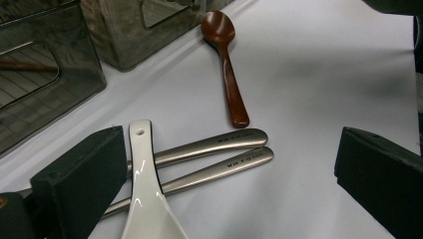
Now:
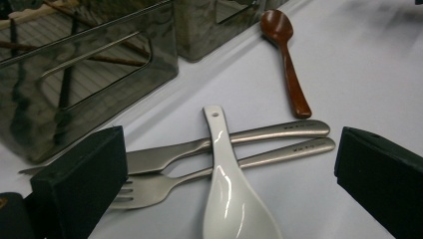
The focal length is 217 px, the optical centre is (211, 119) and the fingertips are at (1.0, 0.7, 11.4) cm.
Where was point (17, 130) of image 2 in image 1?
out of view
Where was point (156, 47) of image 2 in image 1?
[64, 59]
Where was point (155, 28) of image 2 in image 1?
[57, 37]
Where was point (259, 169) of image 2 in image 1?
[189, 192]
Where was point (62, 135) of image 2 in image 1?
out of view
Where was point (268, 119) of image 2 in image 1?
[203, 132]
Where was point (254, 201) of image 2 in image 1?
[176, 234]
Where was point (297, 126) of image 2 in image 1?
[233, 138]
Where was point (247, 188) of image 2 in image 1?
[170, 218]
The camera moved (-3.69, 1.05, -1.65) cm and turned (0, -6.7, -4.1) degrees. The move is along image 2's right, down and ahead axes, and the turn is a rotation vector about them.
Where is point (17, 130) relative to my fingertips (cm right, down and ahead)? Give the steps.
Match in image 1: out of view, so can't triangulate
Depth by eye ≈ 13.4 cm
Right of the camera = (x − centre x) × depth / focal length = (17 − 211) × 13.4 / 217 = -12.0 cm
Down from the camera = (y − centre y) × depth / focal length = (130 − 119) × 13.4 / 217 = 0.7 cm
From the fingertips = (right, down, depth) − fingertips = (-12.0, 0.7, 13.4) − (1.0, 0.7, 11.4) = (-13.0, 0.0, 2.0) cm
Between the fingers? no
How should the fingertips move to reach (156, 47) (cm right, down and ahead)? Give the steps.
Match in image 1: (64, 59)
Lens distortion: small
With the camera's turn undone = (64, 59) rotated by (0, 6.7, 4.1) degrees = (103, 54)
Parallax in x = 103 − 156 = -53 px
Pixels from centre = 103 − 211 = -108 px
Depth = (focal length × move right − pixels from centre × move ahead) / parallax = (217 × (-3.69) − (-108) × (-1.65)) / (-53) = (-800.73 − 178.2) / (-53) = -978.93 / (-53) = 18.5 cm
Right of the camera = (x − centre x) × depth / focal length = (156 − 211) × 18.5 / 217 = -4.7 cm
Down from the camera = (y − centre y) × depth / focal length = (47 − 119) × 18.5 / 217 = -6.1 cm
From the fingertips = (right, down, depth) − fingertips = (-4.7, -6.1, 18.5) − (1.0, 0.7, 11.4) = (-5.7, -6.8, 7.1) cm
Between the fingers? no
